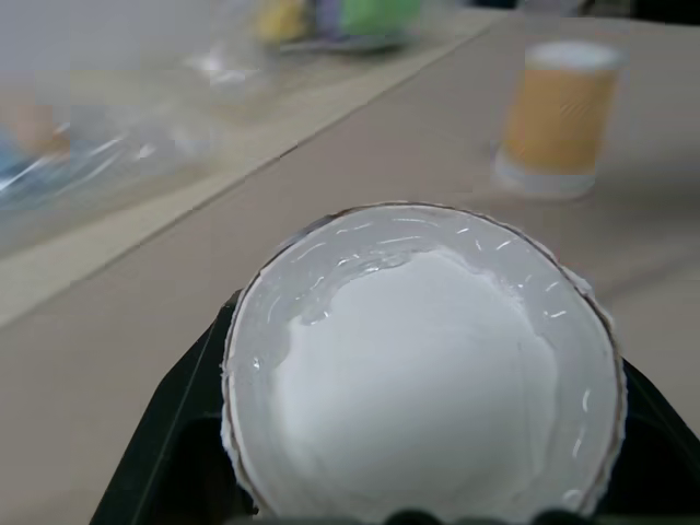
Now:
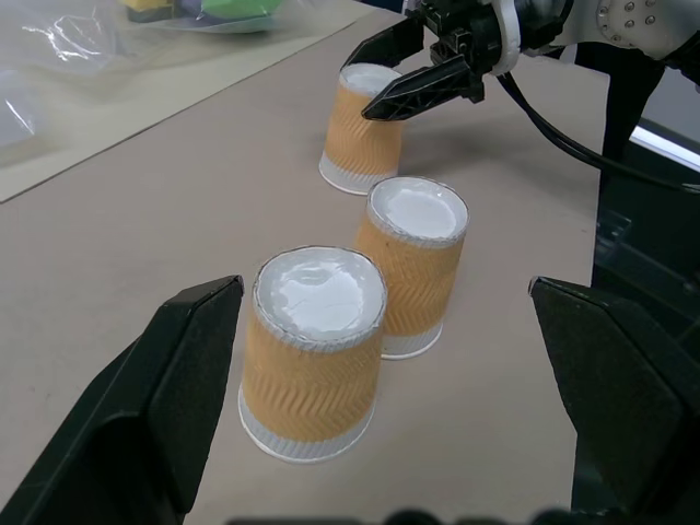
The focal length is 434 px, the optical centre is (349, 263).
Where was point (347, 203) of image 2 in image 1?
[537, 207]
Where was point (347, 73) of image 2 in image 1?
[535, 49]
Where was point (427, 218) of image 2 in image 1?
out of view
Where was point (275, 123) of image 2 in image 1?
[429, 128]
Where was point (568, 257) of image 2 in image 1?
out of view
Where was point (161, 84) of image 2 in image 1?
[305, 104]
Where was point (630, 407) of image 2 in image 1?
on the gripper
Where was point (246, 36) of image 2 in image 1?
[379, 53]
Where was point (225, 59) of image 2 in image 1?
[363, 75]
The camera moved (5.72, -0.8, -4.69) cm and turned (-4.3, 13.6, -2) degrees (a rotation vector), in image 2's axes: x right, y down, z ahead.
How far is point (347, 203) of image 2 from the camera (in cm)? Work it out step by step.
Match in image 1: (537, 207)
Lens distortion: small
Without the rotation = (537, 207) rotated by (4.3, -13.6, 2) degrees = (428, 183)
Parallax in x = 428 - 347 = 81 px
Pixels from centre = 428 - 349 = 79 px
Depth = (focal length · move right - pixels from centre · move ahead) / parallax = (434 · 5.72 - 79 · (-4.69)) / 81 = (2482.48 - (-370.51)) / 81 = 2852.99 / 81 = 35.2 cm
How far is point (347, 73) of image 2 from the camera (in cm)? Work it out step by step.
Match in image 1: (535, 49)
Lens distortion: small
Without the rotation = (535, 49) rotated by (4.3, -13.6, 2) degrees = (435, 29)
Parallax in x = 435 - 347 = 88 px
Pixels from centre = 435 - 349 = 86 px
Depth = (focal length · move right - pixels from centre · move ahead) / parallax = (434 · 5.72 - 86 · (-4.69)) / 88 = (2482.48 - (-403.34)) / 88 = 2885.82 / 88 = 32.8 cm
